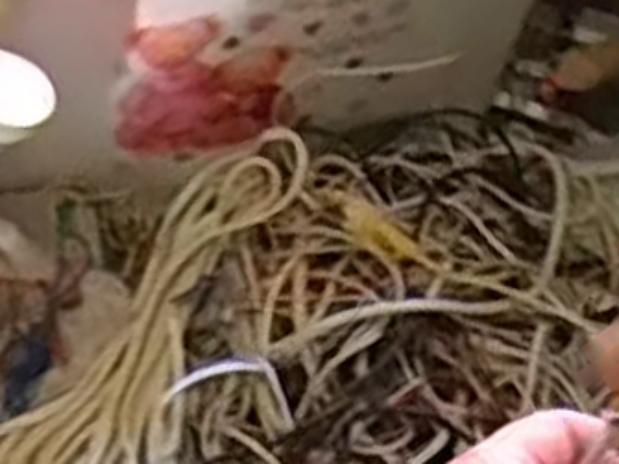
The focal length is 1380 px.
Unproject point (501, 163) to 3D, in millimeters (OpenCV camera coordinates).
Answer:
(149, -53, 1073)

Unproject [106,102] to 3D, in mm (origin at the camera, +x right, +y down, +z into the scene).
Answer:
(-140, -89, 952)

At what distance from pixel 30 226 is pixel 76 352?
0.093m

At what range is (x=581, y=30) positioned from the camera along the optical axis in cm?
122.3

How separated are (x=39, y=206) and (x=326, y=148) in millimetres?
261

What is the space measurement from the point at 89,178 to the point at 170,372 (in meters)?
0.147

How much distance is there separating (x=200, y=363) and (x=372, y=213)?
0.514ft

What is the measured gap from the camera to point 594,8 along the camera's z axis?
1205 millimetres

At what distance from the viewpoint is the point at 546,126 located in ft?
3.830

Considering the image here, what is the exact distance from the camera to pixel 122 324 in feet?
3.200

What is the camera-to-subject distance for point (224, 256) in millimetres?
981

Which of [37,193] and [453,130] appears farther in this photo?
[453,130]

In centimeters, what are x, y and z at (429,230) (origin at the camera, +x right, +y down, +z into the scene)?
(8.6, -0.1, 99.2)

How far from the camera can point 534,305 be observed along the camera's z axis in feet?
3.076

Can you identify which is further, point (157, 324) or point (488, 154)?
point (488, 154)

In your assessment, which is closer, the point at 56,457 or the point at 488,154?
the point at 56,457

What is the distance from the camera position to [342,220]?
94.7 centimetres

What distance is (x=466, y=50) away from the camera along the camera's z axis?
1.035 metres

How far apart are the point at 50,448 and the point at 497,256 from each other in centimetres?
34.3

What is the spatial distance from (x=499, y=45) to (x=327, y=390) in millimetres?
329

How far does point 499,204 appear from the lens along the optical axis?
1050 millimetres
